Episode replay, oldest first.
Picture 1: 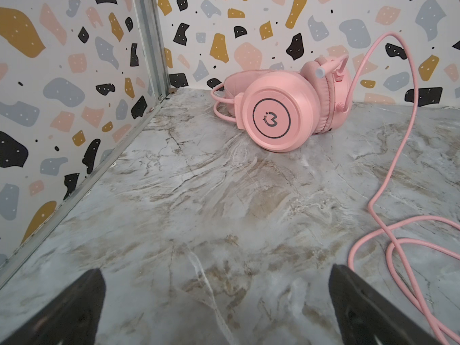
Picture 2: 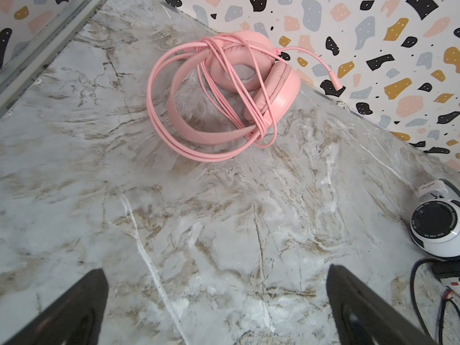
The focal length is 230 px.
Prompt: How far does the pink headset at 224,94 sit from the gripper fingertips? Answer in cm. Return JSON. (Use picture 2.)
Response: {"value_cm": 33.9}

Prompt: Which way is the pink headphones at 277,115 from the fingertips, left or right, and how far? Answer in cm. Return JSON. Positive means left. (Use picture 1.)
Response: {"left_cm": -7.8}

